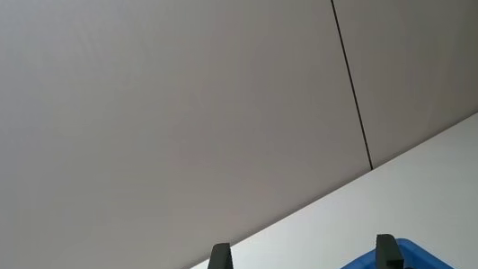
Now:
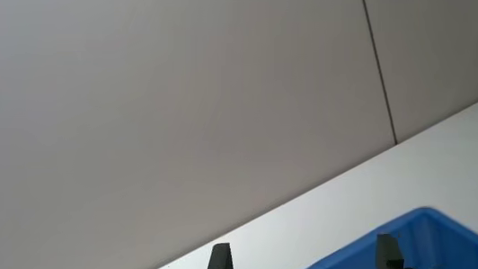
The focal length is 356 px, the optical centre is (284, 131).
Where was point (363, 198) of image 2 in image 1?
[339, 225]
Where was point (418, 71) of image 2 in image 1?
[392, 97]
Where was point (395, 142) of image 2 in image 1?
[371, 167]
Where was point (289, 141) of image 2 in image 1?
[265, 167]
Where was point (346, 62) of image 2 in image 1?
[322, 87]
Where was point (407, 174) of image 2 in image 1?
[382, 201]
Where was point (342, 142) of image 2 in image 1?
[318, 167]
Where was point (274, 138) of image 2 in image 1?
[249, 164]
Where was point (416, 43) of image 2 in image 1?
[390, 70]
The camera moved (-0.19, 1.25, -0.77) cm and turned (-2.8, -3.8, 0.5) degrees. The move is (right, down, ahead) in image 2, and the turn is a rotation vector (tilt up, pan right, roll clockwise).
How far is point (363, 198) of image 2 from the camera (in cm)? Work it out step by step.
Same point in image 1: (339, 225)
Lens distortion: small
Corrected for the turn = (339, 225) rotated by (2.8, 3.8, -0.5) degrees = (363, 207)
Shift in y = 207 − 198 = 9 px, too small to triangulate
Depth ≈ 52.8 cm
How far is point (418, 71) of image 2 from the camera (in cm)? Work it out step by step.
Same point in image 1: (392, 97)
Lens distortion: small
Corrected for the turn = (392, 97) rotated by (2.8, 3.8, -0.5) degrees = (419, 77)
Shift in y = 77 − 71 = 6 px, too small to triangulate
Depth ≈ 65.1 cm
